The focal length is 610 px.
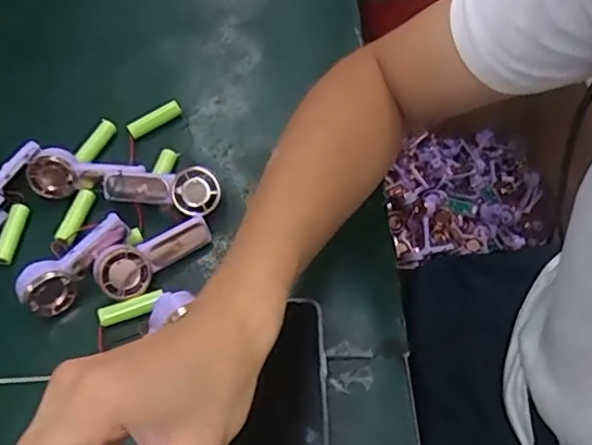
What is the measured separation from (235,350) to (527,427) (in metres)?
0.32

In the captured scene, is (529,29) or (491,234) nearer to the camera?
(529,29)

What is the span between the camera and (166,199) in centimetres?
50.4

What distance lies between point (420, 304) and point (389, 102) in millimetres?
265

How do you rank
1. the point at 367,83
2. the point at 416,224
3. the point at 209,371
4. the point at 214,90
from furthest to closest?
the point at 416,224
the point at 214,90
the point at 367,83
the point at 209,371

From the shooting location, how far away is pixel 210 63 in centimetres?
60.1

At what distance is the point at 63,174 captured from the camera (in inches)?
20.23

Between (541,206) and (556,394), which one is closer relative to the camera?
(556,394)

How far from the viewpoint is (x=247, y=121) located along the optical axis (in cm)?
57.1

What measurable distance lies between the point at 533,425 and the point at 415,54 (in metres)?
0.31

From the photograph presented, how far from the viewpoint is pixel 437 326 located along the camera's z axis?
0.60m

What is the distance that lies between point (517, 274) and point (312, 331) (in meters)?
0.25

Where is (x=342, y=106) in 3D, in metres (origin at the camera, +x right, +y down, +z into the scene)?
(0.032, -0.080, 0.419)

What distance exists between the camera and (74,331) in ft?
1.64

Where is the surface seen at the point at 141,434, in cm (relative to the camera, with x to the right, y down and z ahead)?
(-6.2, 8.5, 24.6)

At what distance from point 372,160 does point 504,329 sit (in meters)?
0.28

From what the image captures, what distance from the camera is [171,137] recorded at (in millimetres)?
550

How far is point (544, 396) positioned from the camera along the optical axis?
0.44m

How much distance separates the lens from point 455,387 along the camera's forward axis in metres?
0.58

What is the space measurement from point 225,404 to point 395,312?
0.710ft

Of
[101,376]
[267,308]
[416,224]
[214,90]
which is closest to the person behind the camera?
[101,376]

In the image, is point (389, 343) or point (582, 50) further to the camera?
point (389, 343)

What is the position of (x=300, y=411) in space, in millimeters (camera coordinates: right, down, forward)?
(3, 133, 426)
